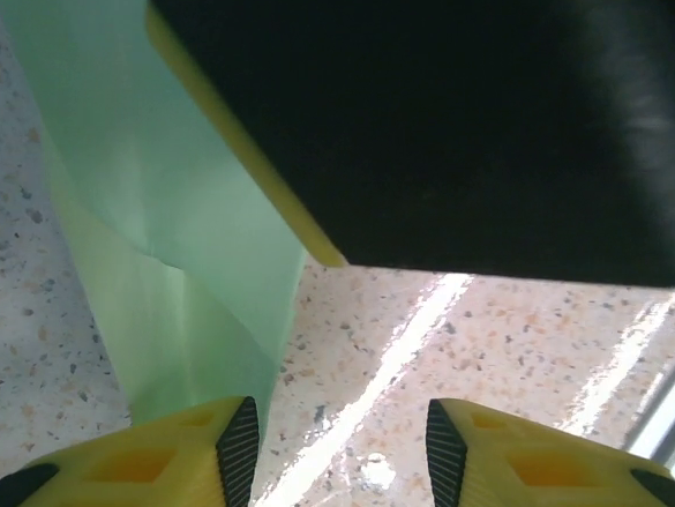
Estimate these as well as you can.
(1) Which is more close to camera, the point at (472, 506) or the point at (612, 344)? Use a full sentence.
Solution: Of the two, the point at (472, 506) and the point at (612, 344), the one nearest the camera is the point at (472, 506).
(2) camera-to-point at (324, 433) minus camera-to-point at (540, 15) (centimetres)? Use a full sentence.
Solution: The front-to-back separation from the point at (540, 15) back to the point at (324, 433) is 10.8 centimetres.
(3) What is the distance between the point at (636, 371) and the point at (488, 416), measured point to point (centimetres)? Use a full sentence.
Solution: The real-world distance between the point at (636, 371) and the point at (488, 416) is approximately 11.3 centimetres.
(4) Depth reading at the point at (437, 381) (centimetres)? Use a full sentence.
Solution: The estimated depth of the point at (437, 381) from the camera is 14.3 centimetres.
